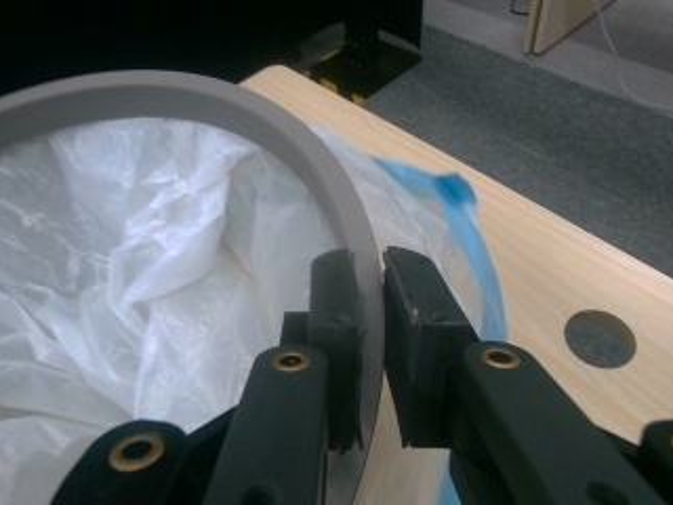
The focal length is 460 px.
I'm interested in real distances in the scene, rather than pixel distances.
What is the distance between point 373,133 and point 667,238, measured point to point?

0.96 m

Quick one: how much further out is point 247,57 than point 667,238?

0.29 m

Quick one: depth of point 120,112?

0.19 m

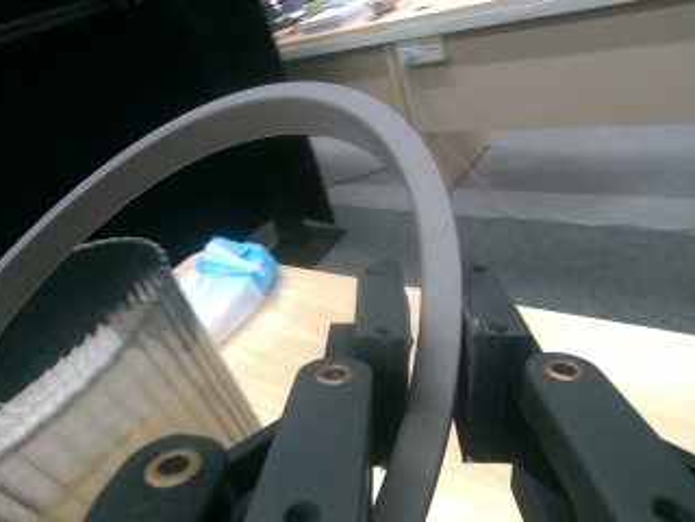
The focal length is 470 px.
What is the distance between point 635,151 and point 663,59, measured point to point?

0.70 m

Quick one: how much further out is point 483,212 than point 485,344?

1.77 m

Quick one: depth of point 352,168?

2.56 m

